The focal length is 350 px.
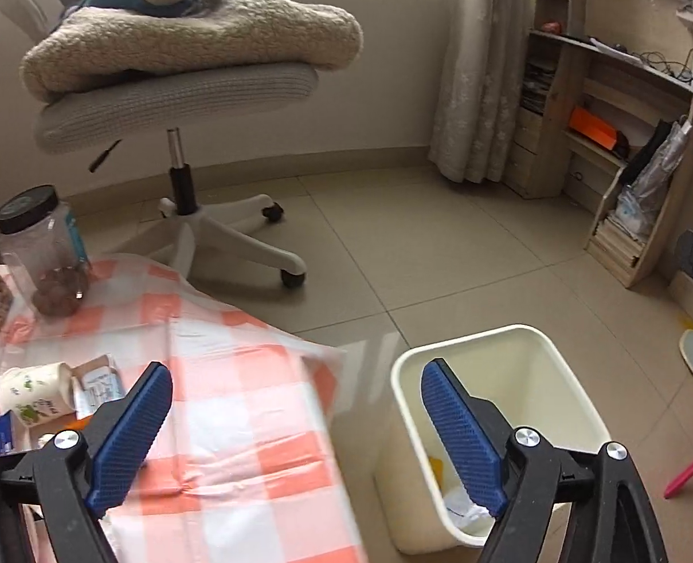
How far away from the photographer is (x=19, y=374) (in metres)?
0.229

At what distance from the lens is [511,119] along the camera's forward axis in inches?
46.09

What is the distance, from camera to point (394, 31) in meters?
1.084

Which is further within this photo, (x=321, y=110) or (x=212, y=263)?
(x=321, y=110)

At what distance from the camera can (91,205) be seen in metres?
1.037

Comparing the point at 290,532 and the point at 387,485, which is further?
the point at 387,485

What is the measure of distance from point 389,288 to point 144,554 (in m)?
0.748

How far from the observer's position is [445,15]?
1.087m

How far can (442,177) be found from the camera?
55.16 inches

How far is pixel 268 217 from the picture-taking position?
1038mm

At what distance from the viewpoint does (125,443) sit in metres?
0.070

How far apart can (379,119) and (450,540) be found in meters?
1.368

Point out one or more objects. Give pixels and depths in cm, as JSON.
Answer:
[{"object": "checked tablecloth", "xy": [246, 466], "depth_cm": 26.1}]

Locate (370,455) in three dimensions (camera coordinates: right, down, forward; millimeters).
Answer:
(46, 288, 538)

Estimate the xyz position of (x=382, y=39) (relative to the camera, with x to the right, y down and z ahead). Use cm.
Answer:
(16.6, -89.7, 109.1)

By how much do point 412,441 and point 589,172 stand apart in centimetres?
163.8

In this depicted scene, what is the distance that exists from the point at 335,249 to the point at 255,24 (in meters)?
0.638

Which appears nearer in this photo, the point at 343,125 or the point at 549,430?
the point at 549,430
